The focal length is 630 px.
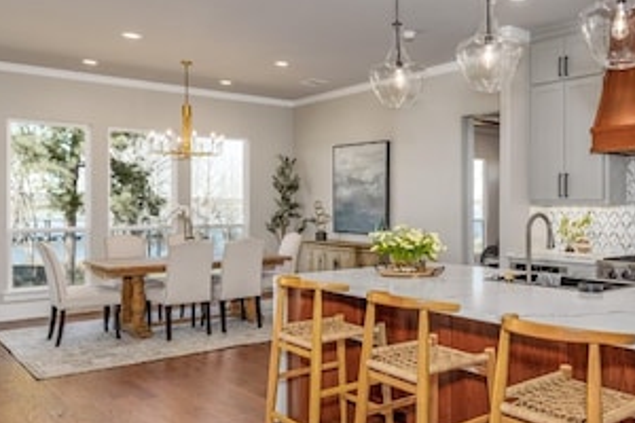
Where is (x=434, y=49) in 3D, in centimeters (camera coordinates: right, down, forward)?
(117, -159, 610)

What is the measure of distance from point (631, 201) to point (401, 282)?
260cm

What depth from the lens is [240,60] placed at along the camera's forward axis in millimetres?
7020

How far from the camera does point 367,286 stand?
3.23 m

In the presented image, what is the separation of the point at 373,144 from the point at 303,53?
68.5 inches

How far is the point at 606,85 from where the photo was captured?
15.0 ft

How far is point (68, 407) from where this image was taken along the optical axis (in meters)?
4.45

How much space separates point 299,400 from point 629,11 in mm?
2778

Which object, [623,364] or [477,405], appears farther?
[477,405]

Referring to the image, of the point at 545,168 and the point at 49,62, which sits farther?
the point at 49,62

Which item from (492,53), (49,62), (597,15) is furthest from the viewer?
(49,62)

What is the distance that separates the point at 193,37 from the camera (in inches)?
241

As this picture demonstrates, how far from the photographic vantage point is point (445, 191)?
22.5ft

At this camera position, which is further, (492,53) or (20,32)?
(20,32)

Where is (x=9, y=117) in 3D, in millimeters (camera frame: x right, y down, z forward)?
(-3273, -1045, 7851)

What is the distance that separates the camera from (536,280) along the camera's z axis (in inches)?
124

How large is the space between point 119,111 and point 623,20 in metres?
6.95

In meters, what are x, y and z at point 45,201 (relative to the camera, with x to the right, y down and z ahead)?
(-3.02, -0.12, 8.14)

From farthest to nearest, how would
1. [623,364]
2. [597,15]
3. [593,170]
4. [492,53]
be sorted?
[593,170]
[492,53]
[597,15]
[623,364]

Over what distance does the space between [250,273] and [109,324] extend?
144 centimetres

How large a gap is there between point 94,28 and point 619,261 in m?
4.82

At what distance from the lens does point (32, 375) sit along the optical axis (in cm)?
530

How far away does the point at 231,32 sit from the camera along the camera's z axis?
5.91 metres
